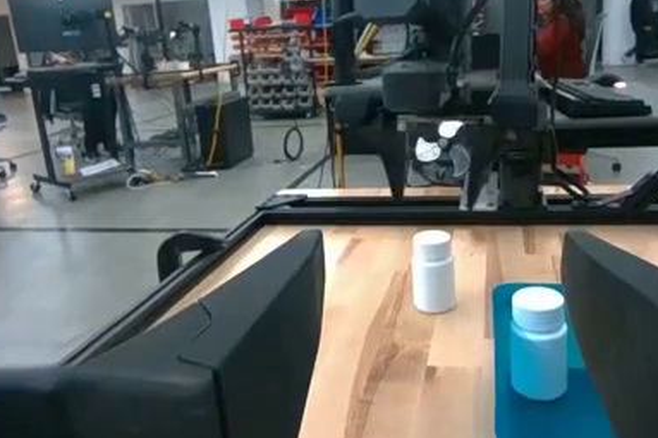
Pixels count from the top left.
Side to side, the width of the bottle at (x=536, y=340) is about 3.7 centimeters.
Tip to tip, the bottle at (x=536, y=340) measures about 7.7 centimeters.
